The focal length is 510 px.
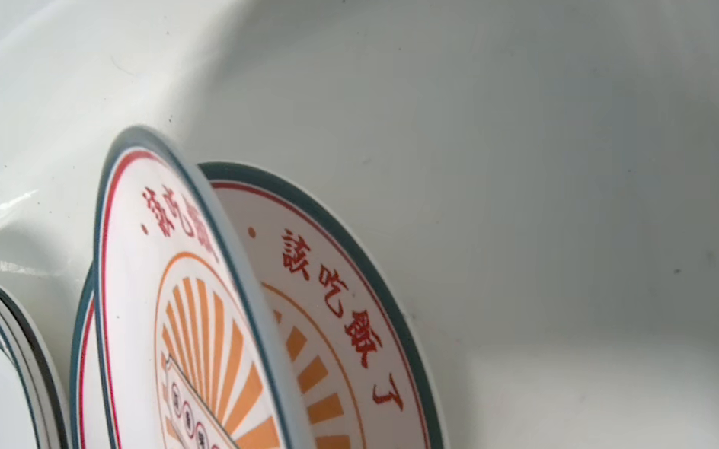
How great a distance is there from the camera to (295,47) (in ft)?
0.543

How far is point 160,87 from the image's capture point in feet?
0.649

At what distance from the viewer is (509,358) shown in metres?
0.131

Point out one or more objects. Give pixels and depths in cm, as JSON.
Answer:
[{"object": "sunburst plate", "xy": [200, 418], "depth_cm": 14.6}, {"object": "bin", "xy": [618, 175], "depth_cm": 12.2}]

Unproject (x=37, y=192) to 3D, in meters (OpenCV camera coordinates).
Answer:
(-0.164, -0.014, 0.256)

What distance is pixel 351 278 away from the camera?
0.423 ft

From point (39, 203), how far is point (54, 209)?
1.4 centimetres

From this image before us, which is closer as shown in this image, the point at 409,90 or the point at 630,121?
the point at 630,121

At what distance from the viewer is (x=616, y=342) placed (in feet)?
0.390

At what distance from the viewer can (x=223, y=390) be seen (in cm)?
13.2

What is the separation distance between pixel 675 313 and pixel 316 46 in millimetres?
114

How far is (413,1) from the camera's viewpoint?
0.144 m

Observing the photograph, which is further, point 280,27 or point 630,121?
point 280,27

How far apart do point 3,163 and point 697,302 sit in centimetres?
29.9

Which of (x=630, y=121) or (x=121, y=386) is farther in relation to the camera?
(x=121, y=386)

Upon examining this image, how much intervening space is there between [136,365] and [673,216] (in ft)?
0.538

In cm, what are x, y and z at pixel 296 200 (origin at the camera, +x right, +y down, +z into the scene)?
(-1.7, -0.5, 13.7)

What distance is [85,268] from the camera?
233 millimetres
